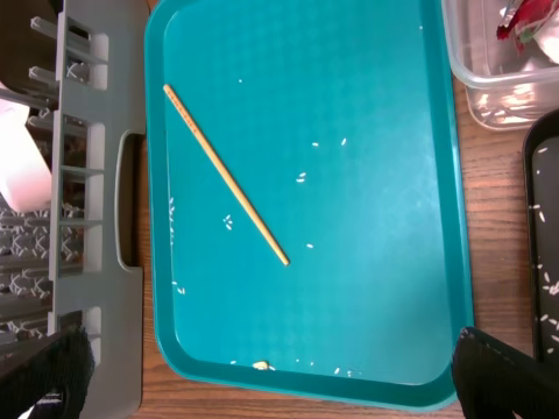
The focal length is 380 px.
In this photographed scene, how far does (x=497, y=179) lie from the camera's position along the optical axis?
280 millimetres

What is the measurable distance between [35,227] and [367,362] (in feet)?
1.47

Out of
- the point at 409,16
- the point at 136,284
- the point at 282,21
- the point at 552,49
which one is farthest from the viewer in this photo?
the point at 136,284

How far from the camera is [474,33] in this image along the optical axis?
283 millimetres

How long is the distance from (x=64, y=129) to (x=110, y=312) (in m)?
0.19

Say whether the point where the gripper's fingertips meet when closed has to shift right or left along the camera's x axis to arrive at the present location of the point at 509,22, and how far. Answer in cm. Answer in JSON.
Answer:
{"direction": "right", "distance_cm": 13.1}

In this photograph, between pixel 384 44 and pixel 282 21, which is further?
pixel 282 21

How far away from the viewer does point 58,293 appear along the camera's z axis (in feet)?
1.13

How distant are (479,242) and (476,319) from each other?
0.06 metres

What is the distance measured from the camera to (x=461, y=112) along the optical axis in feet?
0.95

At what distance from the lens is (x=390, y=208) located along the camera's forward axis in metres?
0.31

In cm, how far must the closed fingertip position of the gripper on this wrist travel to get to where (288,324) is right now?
25.9

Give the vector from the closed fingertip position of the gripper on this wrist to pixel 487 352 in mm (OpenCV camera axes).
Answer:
(47, -4, -13)

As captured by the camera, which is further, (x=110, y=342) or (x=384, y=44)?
(x=110, y=342)

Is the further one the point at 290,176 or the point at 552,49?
the point at 290,176

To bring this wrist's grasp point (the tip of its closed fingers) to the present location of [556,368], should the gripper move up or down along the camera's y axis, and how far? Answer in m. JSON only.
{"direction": "down", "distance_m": 0.072}

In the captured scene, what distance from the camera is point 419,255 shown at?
0.978ft

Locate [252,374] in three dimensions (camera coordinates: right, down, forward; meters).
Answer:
(-0.026, 0.156, 0.356)

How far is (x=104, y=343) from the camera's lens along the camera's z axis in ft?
1.26

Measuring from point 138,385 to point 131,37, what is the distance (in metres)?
0.39

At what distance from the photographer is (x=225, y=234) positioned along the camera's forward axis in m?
0.38

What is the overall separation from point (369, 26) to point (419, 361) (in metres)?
0.28

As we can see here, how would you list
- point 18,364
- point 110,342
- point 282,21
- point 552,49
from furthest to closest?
point 110,342
point 282,21
point 552,49
point 18,364

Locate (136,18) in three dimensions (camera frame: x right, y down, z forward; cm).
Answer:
(-16.3, -21.9, 42.3)

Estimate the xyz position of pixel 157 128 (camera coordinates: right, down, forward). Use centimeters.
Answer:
(-13.5, -9.0, 41.6)

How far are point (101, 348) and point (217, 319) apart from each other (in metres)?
0.12

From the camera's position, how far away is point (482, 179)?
0.932 ft
